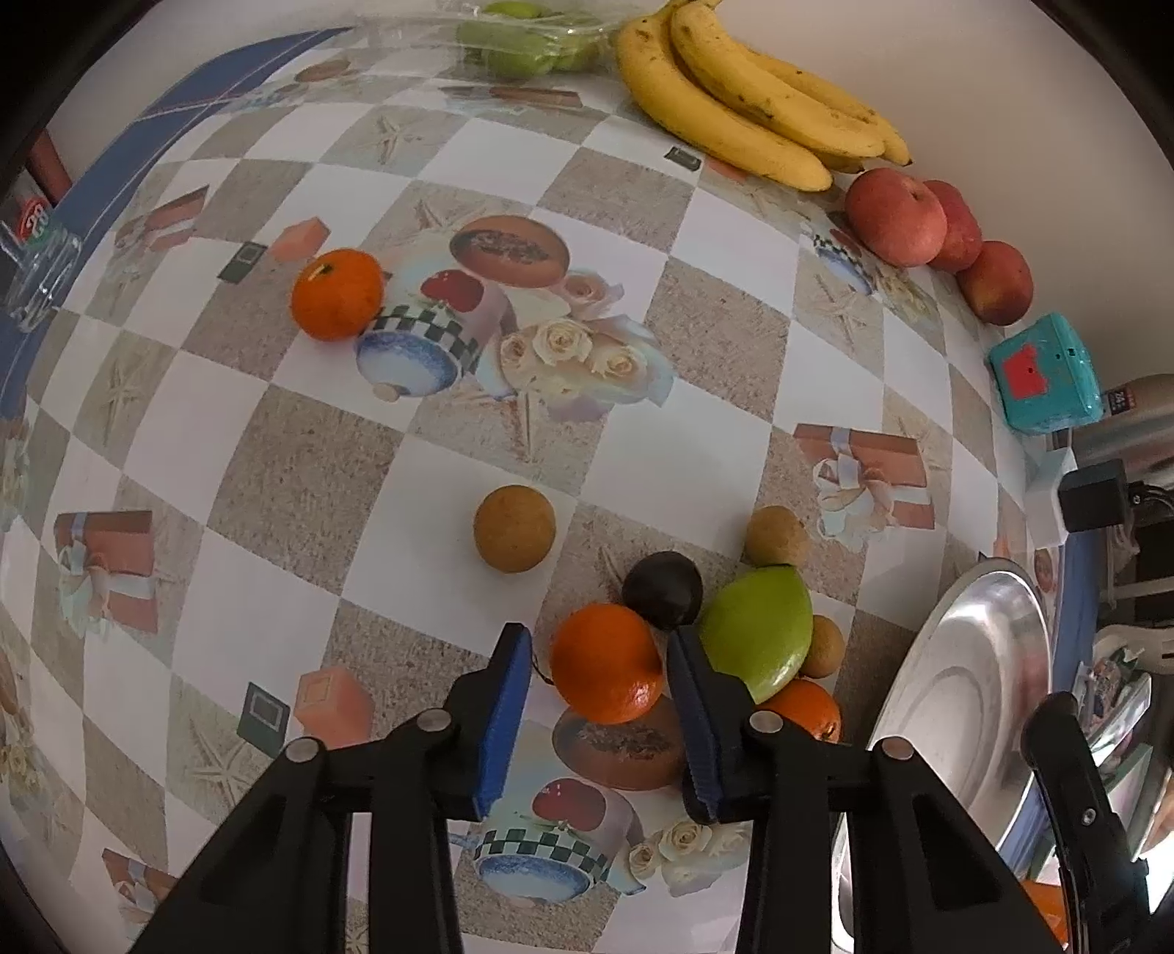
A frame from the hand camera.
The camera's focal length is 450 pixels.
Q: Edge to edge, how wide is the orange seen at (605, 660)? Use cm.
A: 3.1 cm
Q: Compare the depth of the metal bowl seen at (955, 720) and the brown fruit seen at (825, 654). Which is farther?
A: the metal bowl
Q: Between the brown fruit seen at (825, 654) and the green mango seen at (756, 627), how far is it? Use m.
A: 0.041 m
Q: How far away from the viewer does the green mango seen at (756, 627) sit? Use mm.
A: 131 mm
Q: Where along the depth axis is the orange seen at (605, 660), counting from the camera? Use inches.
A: 4.7 in
